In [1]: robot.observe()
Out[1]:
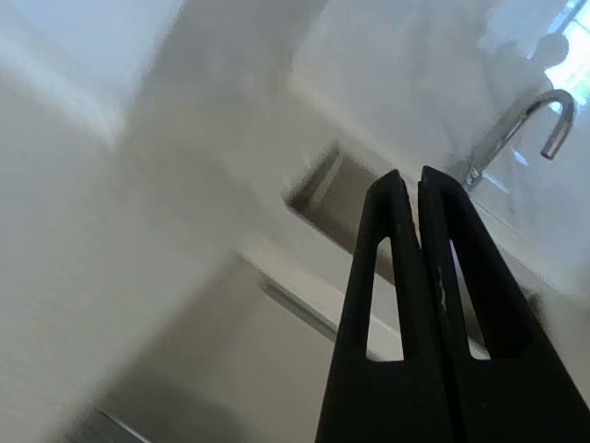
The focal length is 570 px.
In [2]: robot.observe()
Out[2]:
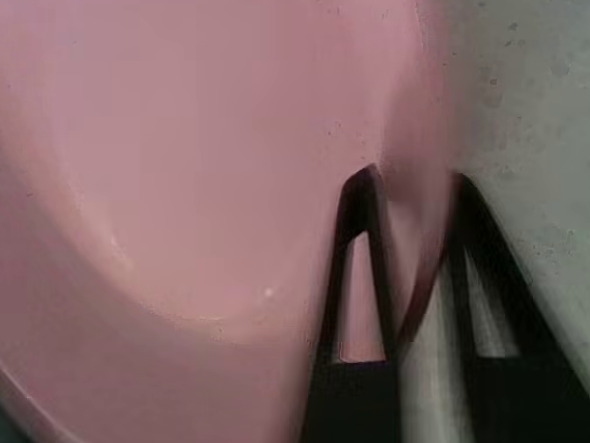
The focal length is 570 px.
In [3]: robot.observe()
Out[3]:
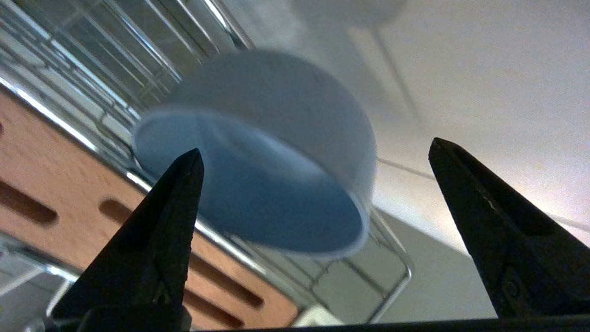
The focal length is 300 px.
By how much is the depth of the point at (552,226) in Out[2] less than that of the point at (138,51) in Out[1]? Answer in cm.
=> 42.6 cm
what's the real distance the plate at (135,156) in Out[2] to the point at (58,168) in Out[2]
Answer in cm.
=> 3.6 cm
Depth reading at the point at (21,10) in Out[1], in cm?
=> 57.0 cm
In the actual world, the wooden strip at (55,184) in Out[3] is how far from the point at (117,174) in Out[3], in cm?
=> 2.3 cm
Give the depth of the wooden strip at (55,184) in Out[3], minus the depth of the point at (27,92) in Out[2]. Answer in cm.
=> -8.9 cm
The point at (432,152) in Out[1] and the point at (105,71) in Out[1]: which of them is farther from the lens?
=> The point at (432,152) in Out[1]
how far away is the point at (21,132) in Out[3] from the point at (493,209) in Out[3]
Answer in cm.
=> 16.5 cm
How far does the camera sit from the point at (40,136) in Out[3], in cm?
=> 11.9 cm
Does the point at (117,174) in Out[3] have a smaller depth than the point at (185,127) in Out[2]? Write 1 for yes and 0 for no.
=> 1
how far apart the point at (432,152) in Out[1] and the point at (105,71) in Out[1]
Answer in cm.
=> 70.1 cm
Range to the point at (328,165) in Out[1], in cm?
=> 86.6 cm
